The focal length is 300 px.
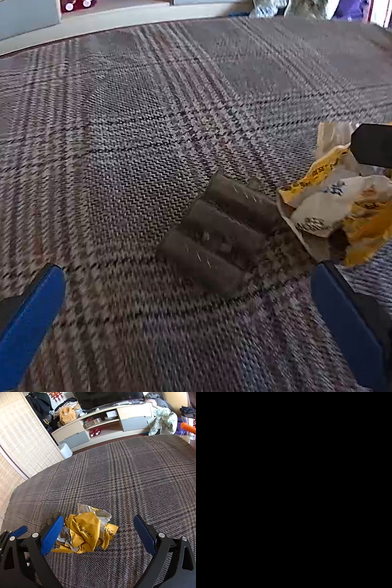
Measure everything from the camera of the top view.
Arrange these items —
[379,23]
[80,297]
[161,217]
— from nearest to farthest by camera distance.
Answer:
[80,297] → [161,217] → [379,23]

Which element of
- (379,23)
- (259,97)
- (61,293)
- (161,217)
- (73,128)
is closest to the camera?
(61,293)

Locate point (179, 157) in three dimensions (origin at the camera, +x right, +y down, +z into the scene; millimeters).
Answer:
(-10, -23, 184)

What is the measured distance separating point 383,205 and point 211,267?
0.083 metres

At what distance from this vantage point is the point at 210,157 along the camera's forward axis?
7.27 inches

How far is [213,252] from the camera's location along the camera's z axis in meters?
0.136

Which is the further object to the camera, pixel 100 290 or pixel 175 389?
pixel 100 290

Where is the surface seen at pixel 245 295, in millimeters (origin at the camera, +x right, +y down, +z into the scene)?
(23, 46, 135)

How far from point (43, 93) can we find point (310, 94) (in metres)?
0.225

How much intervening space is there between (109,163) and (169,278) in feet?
0.266

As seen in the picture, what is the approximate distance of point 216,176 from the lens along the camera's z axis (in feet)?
0.519

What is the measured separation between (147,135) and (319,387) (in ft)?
0.575

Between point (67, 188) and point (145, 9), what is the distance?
1.261 m

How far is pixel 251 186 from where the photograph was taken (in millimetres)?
173

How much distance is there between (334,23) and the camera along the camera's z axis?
13.96 inches

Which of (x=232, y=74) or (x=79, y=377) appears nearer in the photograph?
(x=79, y=377)

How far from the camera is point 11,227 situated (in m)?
0.148

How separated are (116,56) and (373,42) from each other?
0.340 metres

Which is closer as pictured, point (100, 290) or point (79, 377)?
point (79, 377)

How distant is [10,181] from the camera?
168 mm

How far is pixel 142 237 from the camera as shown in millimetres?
151

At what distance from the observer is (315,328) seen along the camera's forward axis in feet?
0.409

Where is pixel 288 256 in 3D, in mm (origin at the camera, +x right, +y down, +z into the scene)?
(47, 31, 147)
